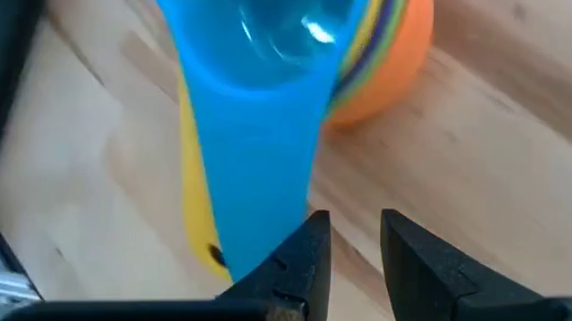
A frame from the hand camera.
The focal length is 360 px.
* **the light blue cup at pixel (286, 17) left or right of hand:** left
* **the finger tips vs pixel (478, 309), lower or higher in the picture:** higher
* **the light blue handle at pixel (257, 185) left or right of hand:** left
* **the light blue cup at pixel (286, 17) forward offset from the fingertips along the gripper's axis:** 49 mm
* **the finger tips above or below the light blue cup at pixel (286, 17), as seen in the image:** below
